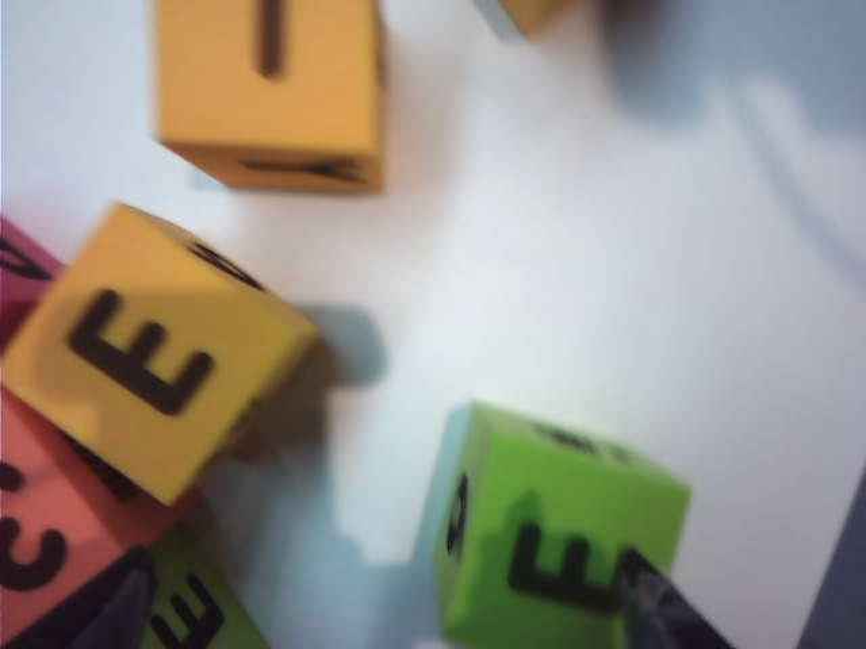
Operator: Sideways distance, fingertips to the red block @ [73, 514]? Answer in cm.
Robot: Left 7.6 cm.
Operator: Sideways distance, fingertips to the green D-and-E cube @ [548, 506]? Answer in cm.
Robot: Right 3.4 cm.
Operator: How far must I push the gripper forward so the fingertips line up with the red block @ [73, 514]? Answer in cm.
Robot: 3.7 cm.
Operator: What's the approach distance from the fingertips to the green D-and-E cube @ [548, 506]? Answer in cm.
Robot: 4.4 cm.
